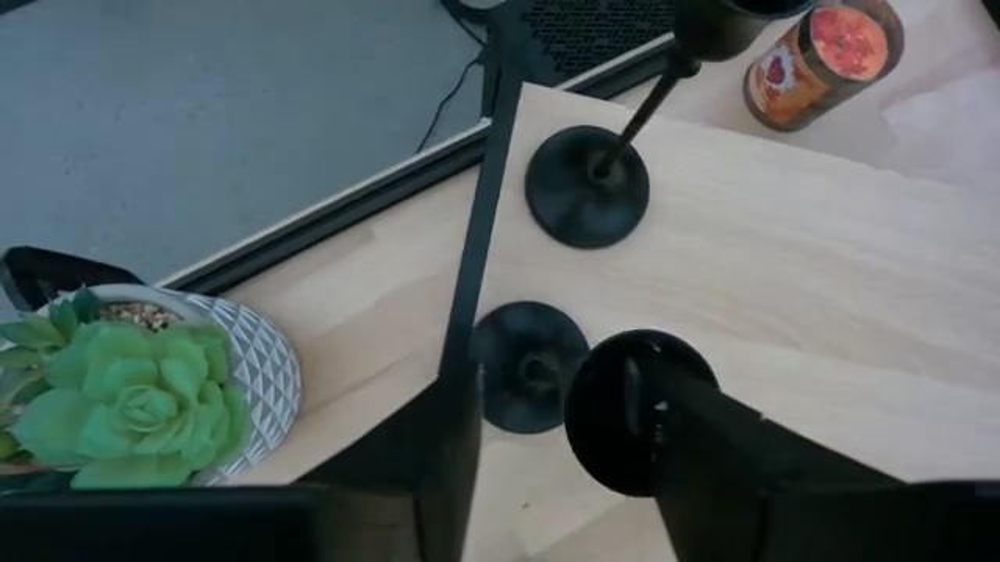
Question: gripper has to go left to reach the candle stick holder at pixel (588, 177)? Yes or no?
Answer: No

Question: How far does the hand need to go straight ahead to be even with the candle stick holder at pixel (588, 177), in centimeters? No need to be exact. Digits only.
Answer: 17

